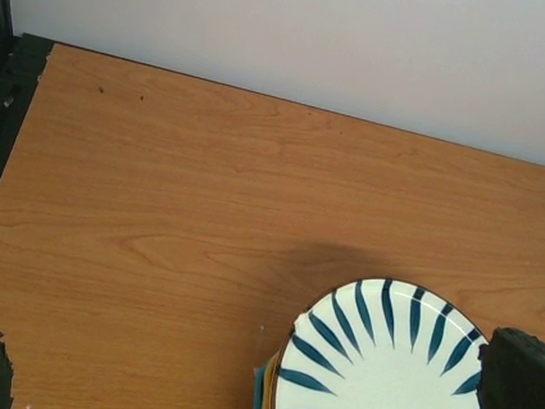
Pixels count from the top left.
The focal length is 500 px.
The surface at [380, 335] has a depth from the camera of 38.5 centimeters.
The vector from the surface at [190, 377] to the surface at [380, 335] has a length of 14.3 centimeters.
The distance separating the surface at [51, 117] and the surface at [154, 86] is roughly 10.5 centimeters.
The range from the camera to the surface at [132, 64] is 49.2 centimeters.
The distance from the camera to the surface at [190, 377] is 36.5 centimeters.
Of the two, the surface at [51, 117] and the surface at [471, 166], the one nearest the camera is the surface at [51, 117].
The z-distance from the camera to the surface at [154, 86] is 48.7 centimeters.
